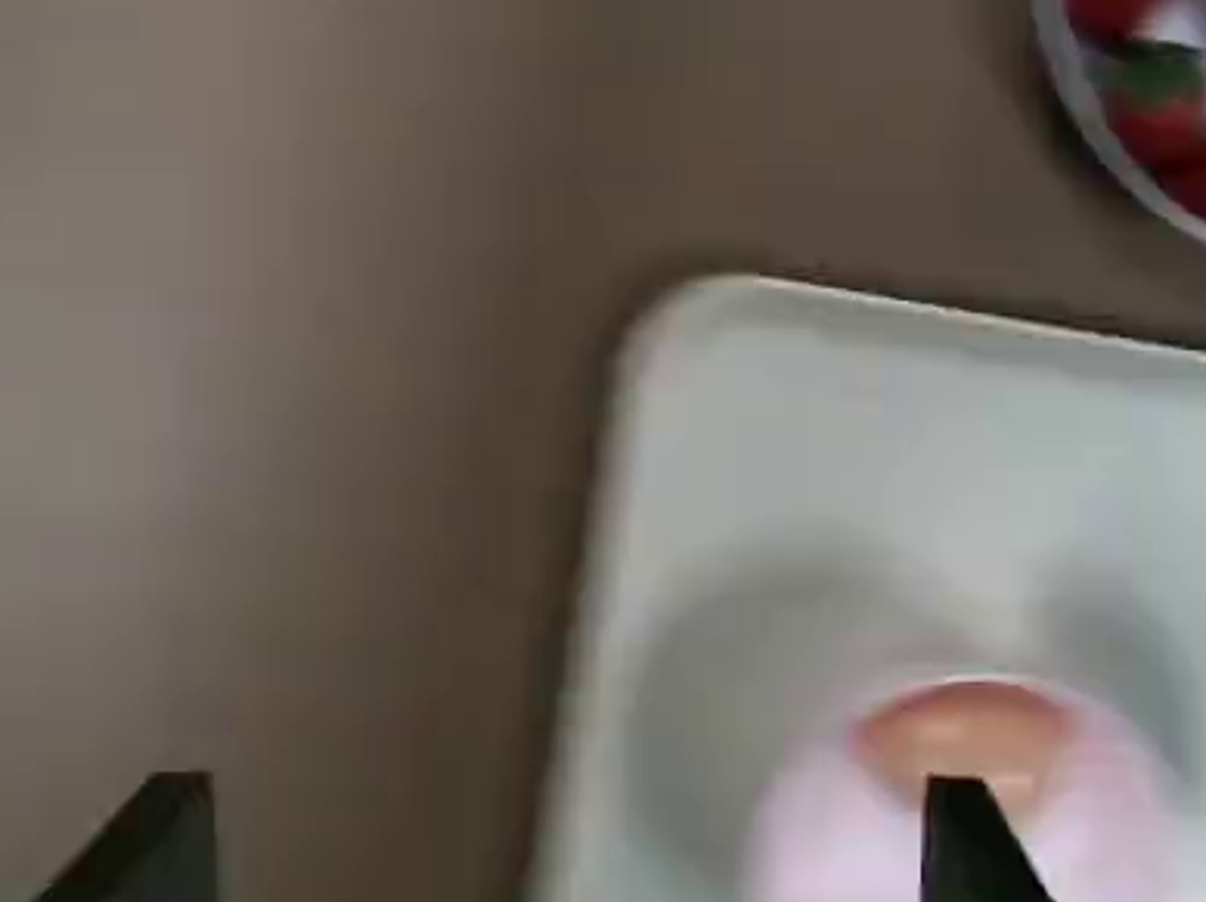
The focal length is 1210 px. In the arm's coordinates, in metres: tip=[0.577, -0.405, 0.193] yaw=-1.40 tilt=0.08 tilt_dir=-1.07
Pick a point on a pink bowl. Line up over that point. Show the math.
Pink bowl: at (885, 881)
Going straight down, the gripper lands at: (571, 513)
Offset right in the image ≈ 0.093 m
Offset up in the image ≈ -0.113 m
Image right, in the arm's axes = (cos(yaw), sin(yaw)) = (cos(-1.40), sin(-1.40)) = (0.170, -0.985)
Image up, in the arm's axes = (-sin(yaw), cos(yaw)) = (0.985, 0.170)
Move = offset right × image right + offset up × image up = 0.093 × (0.170, -0.985) + (-0.113) × (0.985, 0.170) = (-0.095, -0.111) m
New position = tip + move = (0.577, -0.405) + (-0.095, -0.111) = (0.482, -0.516) m
Distance to move = √((-0.095)² + (-0.111)²) = 0.146 m
Lined up already (within 0.02 m)? 0.146 ≥ 0.02, so no
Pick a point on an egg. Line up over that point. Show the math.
Egg: at (971, 736)
Going straight down, the gripper lands at: (571, 513)
Offset right in the image ≈ 0.116 m
Offset up in the image ≈ -0.067 m
Image right, in the arm's axes = (cos(yaw), sin(yaw)) = (cos(-1.40), sin(-1.40)) = (0.170, -0.985)
Image up, in the arm's axes = (-sin(yaw), cos(yaw)) = (0.985, 0.170)
Move = offset right × image right + offset up × image up = 0.116 × (0.170, -0.985) + (-0.067) × (0.985, 0.170) = (-0.046, -0.126) m
New position = tip + move = (0.577, -0.405) + (-0.046, -0.126) = (0.531, -0.531) m
Distance to move = √((-0.046)² + (-0.126)²) = 0.134 m
Lined up already (within 0.02 m)? 0.134 ≥ 0.02, so no
